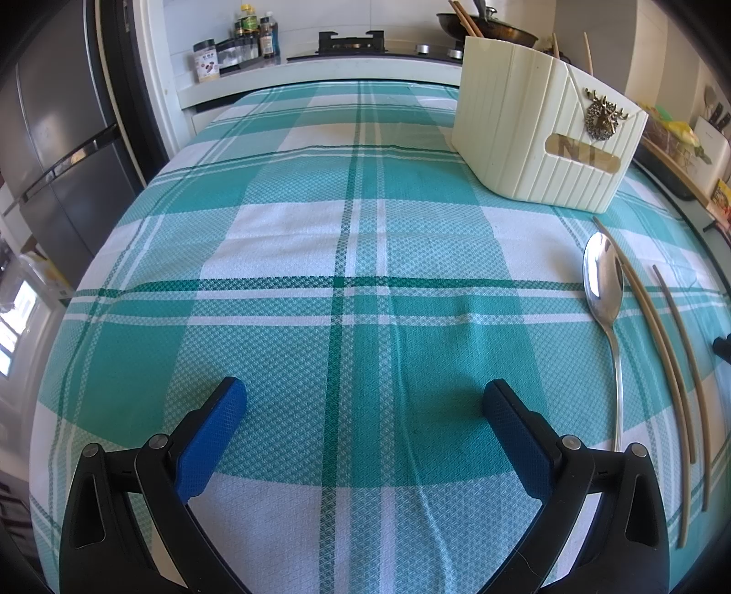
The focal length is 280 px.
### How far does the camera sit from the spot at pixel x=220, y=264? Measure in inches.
around 5.9 inches

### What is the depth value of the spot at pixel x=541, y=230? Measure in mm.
around 175 millimetres

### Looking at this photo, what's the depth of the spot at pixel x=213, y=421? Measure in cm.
around 8.0 centimetres

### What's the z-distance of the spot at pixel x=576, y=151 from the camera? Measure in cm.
around 15.0 centimetres

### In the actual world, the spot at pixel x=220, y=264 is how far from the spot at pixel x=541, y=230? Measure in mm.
around 220 millimetres

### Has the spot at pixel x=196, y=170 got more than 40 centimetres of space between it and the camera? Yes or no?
no

